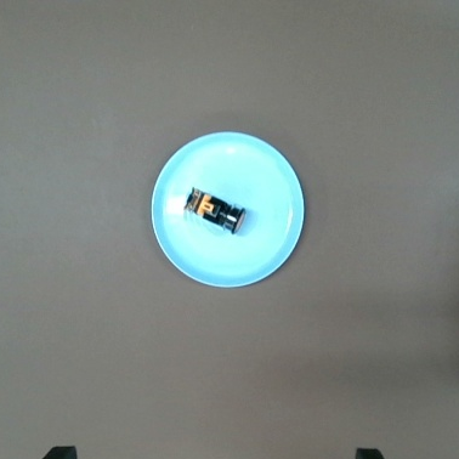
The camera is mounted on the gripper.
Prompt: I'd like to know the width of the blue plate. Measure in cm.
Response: 18.4 centimeters

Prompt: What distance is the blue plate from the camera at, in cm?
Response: 57.9 centimeters

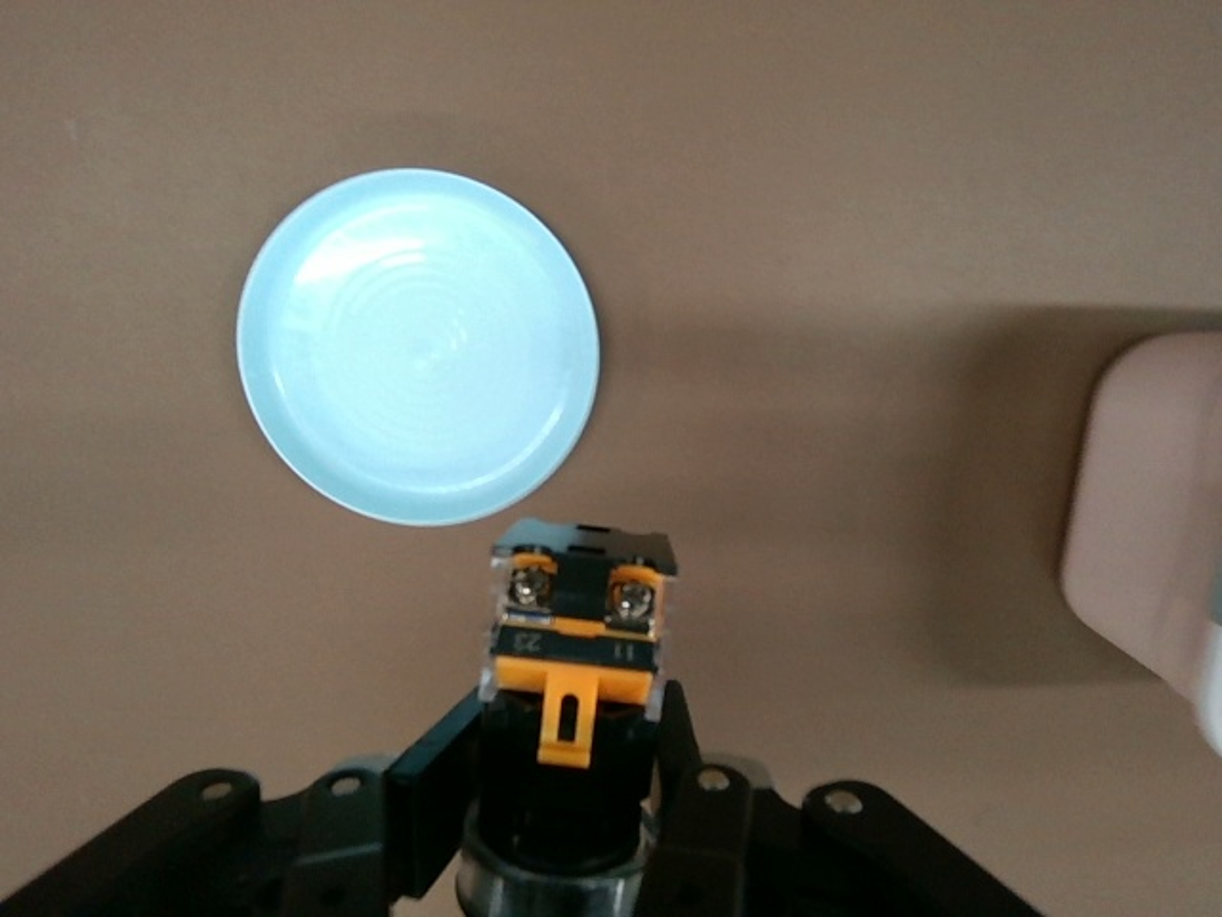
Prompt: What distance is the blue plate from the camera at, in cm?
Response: 39.8 centimeters

